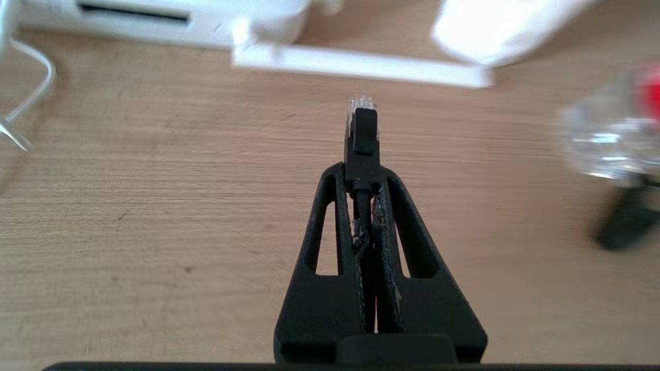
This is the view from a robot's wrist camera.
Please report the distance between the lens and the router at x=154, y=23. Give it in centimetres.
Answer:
Roughly 21.7 centimetres.
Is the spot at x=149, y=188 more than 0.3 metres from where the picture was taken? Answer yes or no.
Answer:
No.
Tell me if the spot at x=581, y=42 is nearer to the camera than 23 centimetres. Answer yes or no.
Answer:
No.
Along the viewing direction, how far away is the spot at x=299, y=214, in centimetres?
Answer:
Roughly 22.2 centimetres.
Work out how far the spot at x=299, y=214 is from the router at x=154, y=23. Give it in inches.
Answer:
Roughly 6.2 inches.
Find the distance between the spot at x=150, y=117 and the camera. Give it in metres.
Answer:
Roughly 0.223 metres.
